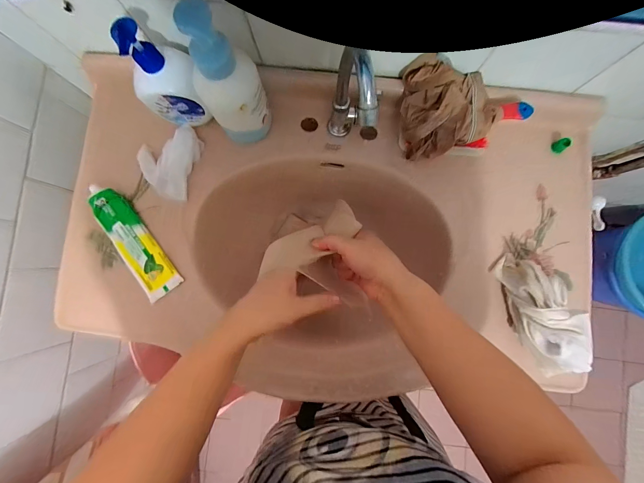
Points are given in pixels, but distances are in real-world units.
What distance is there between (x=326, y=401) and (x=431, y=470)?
0.214 m

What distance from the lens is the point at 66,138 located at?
535 millimetres

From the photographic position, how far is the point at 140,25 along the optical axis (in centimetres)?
38.4

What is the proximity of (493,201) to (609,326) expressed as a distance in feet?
3.640

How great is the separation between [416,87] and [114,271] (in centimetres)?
52.7

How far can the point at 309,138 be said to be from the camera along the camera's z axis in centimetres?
48.5

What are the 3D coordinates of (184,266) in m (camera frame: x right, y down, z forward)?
(-0.209, 0.038, 0.450)

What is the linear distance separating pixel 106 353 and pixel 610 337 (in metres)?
1.656

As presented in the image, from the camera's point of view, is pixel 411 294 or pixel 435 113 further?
pixel 435 113

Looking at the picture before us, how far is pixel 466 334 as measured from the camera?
0.293m

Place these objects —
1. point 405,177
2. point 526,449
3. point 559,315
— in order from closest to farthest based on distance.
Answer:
point 526,449 → point 559,315 → point 405,177

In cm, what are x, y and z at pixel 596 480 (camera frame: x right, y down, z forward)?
(19.1, 16.6, 20.5)

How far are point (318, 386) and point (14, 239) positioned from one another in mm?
538

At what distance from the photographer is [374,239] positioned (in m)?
0.350

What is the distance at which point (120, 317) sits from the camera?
46.3 cm

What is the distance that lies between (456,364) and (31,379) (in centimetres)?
70.0

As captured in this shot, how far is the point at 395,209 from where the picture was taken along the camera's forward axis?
484 mm

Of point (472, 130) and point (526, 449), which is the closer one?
point (526, 449)

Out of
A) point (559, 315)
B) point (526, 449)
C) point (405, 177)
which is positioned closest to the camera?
point (526, 449)

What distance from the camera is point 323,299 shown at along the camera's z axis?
0.331m

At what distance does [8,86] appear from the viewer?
44.9 centimetres

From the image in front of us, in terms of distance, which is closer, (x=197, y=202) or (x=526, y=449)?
(x=526, y=449)

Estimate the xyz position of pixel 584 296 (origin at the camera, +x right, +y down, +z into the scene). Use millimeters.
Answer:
(377, 79, 424)
